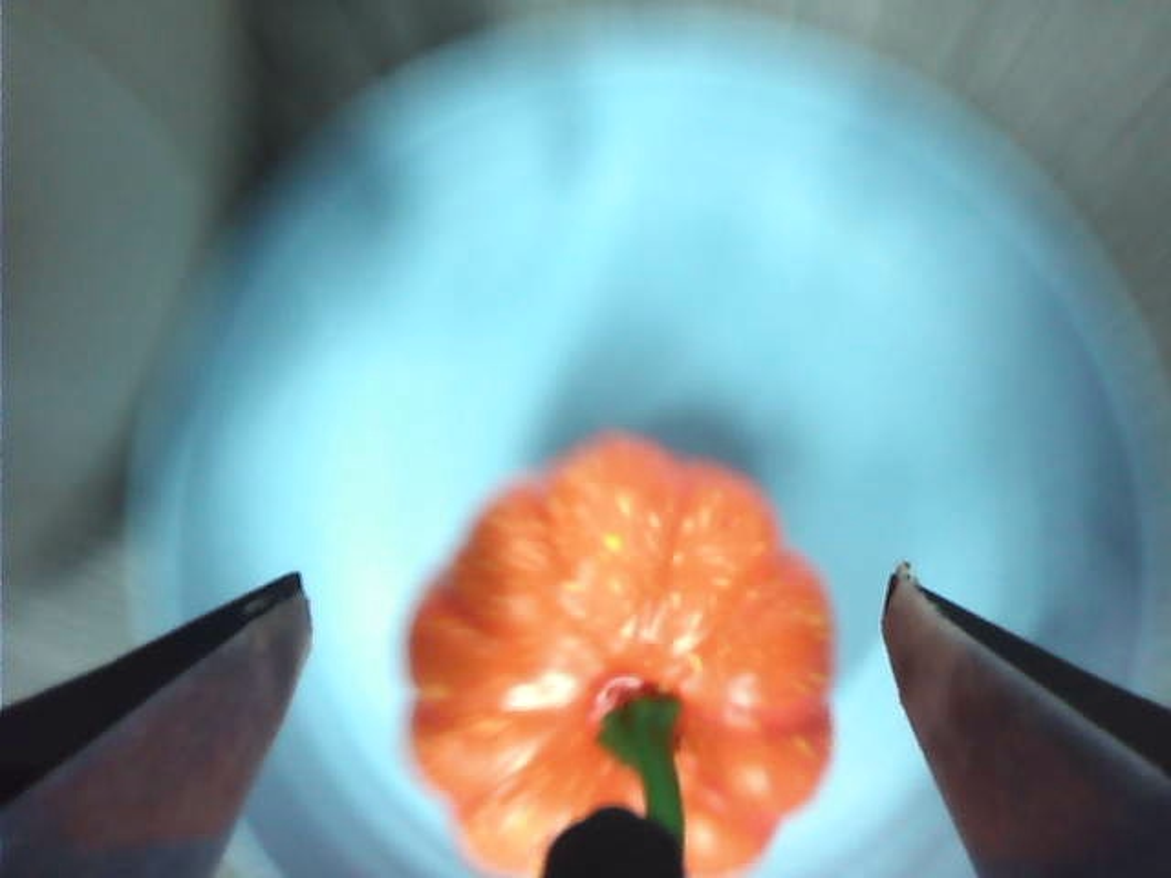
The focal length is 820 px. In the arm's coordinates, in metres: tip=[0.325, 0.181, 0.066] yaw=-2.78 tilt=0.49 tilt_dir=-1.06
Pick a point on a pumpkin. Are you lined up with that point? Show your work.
Pumpkin: pixel (621, 652)
Spot straight below the gripper: (599, 596)
Offset right in the picture ≈ 0.004 m
Offset up in the picture ≈ -0.009 m
Picture right, in the arm's axes = (cos(yaw), sin(yaw)) = (cos(-2.78), sin(-2.78)) = (-0.935, -0.354)
Picture up, in the arm's axes = (-sin(yaw), cos(yaw)) = (0.354, -0.935)
Move = offset right · picture right + offset up · picture up = 0.004 · (-0.935, -0.354) + (-0.009) · (0.354, -0.935) = (-0.007, 0.007) m
Target = tip + move = (0.325, 0.181) + (-0.007, 0.007) = (0.318, 0.188) m
Distance to move = √((-0.007)² + 0.007²) = 0.010 m
Lined up (within 0.02 m)? 0.010 < 0.02, so yes
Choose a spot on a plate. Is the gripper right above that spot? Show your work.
Plate: pixel (732, 328)
Spot straight below the gripper: (599, 596)
Offset right in the picture ≈ 0.026 m
Offset up in the picture ≈ 0.058 m
Picture right, in the arm's axes = (cos(yaw), sin(yaw)) = (cos(-2.78), sin(-2.78)) = (-0.935, -0.354)
Picture up, in the arm's axes = (-sin(yaw), cos(yaw)) = (0.354, -0.935)
Move = offset right · picture right + offset up · picture up = 0.026 · (-0.935, -0.354) + 0.058 · (0.354, -0.935) = (-0.004, -0.063) m
Target = tip + move = (0.325, 0.181) + (-0.004, -0.063) = (0.321, 0.118) m
Distance to move = √((-0.004)² + (-0.063)²) = 0.063 m
Lined up (within 0.02 m)? 0.063 ≥ 0.02, so no
